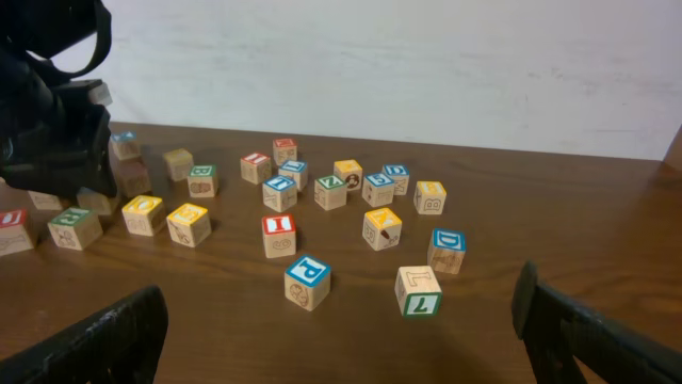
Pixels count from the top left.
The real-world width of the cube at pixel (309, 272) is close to 4 centimeters.
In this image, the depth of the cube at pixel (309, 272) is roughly 29 centimeters.
